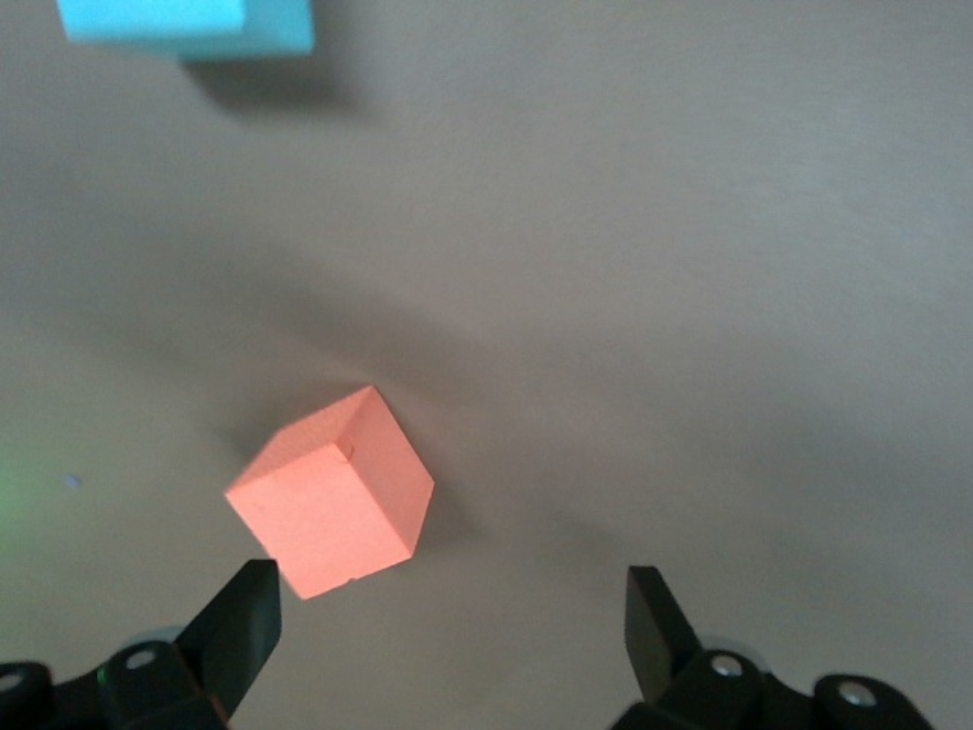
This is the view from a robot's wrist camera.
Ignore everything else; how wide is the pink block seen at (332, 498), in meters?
0.078 meters.
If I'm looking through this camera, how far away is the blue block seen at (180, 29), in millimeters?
186 millimeters.
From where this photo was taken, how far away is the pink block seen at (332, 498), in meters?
0.245 meters.
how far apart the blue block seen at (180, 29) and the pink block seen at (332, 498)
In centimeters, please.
17.5 centimeters.
